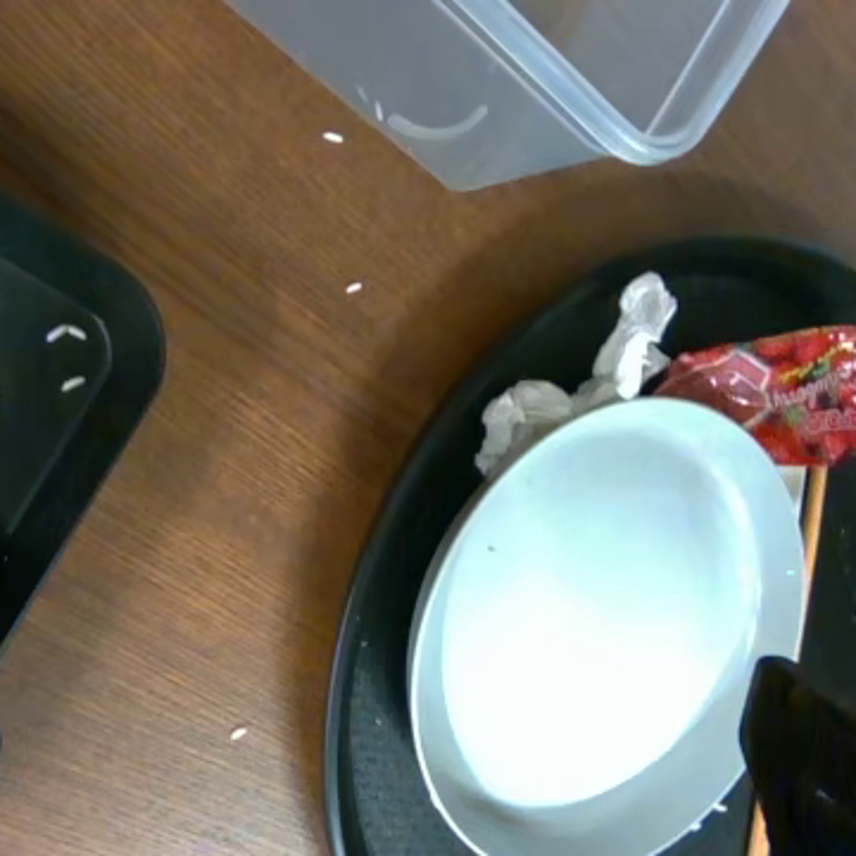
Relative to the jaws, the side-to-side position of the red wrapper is 0.180 m to the right.
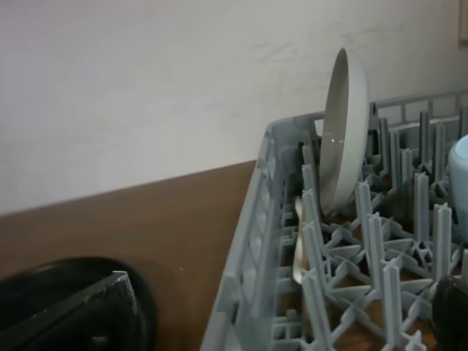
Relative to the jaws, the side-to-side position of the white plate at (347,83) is 0.059 m to the right.
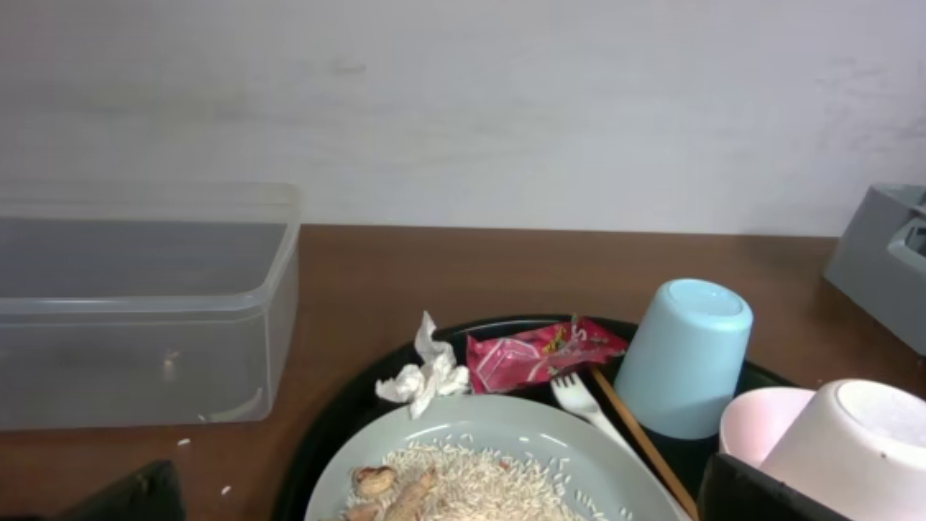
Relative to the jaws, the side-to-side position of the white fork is 0.088 m to the right.
